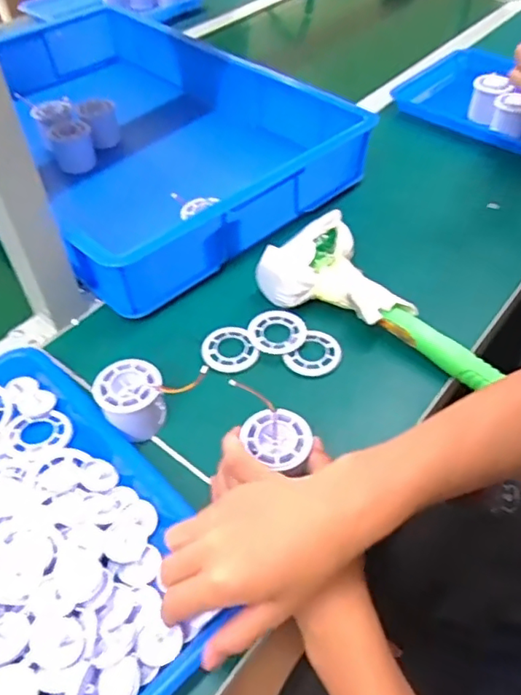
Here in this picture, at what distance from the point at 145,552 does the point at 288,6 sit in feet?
6.37

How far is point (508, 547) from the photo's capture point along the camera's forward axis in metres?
0.55

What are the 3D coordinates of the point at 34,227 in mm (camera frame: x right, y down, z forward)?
(-206, -109, 520)

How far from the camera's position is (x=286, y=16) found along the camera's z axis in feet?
6.33

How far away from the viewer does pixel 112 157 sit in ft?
2.83

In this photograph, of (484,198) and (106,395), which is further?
(484,198)

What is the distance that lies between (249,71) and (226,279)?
385 mm

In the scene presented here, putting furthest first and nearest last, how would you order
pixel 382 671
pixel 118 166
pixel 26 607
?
pixel 118 166
pixel 26 607
pixel 382 671

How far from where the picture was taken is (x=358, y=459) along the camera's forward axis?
385 millimetres

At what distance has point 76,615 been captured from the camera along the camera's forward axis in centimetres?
40.2

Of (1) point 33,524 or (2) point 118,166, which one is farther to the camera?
(2) point 118,166

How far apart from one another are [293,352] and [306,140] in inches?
16.31

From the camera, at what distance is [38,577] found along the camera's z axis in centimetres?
41.3

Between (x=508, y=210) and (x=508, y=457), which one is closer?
(x=508, y=457)

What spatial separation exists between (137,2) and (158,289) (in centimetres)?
103.0

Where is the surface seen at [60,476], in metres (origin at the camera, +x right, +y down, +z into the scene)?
(-0.165, 0.107, 0.477)

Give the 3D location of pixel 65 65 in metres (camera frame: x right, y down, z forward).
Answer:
(-0.353, -0.510, 1.023)

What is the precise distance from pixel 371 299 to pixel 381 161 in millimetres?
303

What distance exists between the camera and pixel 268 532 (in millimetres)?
353

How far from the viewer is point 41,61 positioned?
3.308ft

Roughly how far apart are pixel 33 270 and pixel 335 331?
30.4 cm

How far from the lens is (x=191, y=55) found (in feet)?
3.08

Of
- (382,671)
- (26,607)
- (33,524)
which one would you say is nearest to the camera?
(382,671)
